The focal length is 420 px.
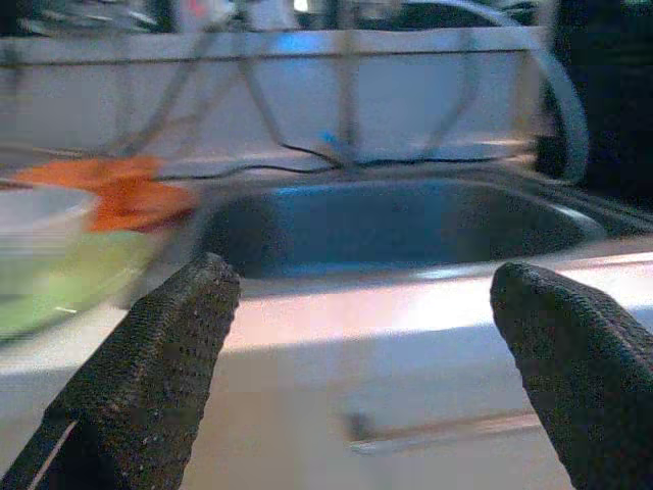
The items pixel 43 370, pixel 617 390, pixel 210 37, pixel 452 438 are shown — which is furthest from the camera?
pixel 210 37

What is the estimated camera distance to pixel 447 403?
0.311m

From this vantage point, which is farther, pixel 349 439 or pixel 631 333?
pixel 349 439

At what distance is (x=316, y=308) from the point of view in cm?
30.8

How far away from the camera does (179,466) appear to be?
71 millimetres

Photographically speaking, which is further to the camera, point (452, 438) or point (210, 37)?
point (210, 37)

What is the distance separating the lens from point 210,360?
0.087 m

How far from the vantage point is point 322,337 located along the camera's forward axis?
27.5 centimetres

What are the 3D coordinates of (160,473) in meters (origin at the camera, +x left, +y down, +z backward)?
(0.027, 0.036, -0.065)

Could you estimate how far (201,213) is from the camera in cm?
56.2

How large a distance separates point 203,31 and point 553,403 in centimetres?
71.8

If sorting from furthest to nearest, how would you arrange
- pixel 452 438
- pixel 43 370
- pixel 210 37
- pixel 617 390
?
pixel 210 37 → pixel 452 438 → pixel 43 370 → pixel 617 390

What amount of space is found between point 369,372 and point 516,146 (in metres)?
0.660

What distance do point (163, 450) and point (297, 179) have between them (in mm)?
660

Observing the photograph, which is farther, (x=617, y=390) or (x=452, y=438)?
(x=452, y=438)

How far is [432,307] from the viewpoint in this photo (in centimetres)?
30.3

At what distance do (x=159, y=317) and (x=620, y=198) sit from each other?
0.606 metres

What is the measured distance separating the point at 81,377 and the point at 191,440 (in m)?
0.025

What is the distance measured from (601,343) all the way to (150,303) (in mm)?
77

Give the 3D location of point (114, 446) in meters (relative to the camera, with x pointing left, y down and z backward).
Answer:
(0.029, 0.027, -0.056)

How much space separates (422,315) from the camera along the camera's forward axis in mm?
294

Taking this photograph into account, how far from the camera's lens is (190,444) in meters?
0.076

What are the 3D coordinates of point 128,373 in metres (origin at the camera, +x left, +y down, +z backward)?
(0.030, 0.019, -0.060)
